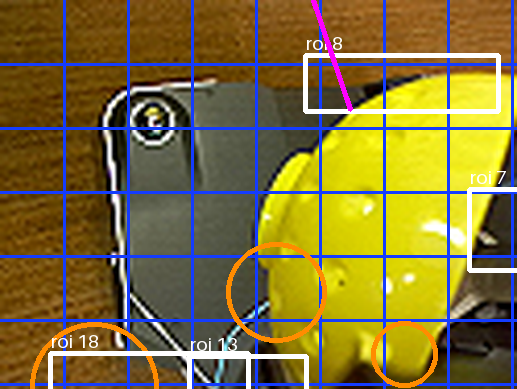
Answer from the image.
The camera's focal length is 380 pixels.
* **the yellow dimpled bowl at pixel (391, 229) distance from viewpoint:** 0.075 m
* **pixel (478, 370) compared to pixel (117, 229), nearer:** pixel (478, 370)
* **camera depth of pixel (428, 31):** 1.031 m
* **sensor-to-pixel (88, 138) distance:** 0.689 m
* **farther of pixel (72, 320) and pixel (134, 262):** pixel (72, 320)
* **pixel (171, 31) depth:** 0.787 m
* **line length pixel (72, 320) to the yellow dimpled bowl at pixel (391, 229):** 0.692 m
